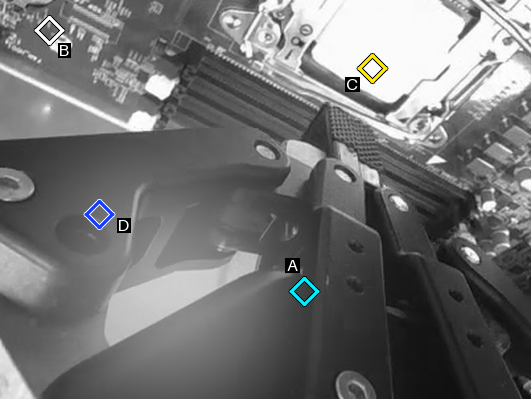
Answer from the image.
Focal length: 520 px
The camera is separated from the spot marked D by 8 cm.
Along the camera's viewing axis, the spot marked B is 20 cm out.
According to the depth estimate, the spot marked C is 18 cm from the camera.
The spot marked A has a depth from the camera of 8 cm.
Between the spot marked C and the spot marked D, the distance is 13 cm.
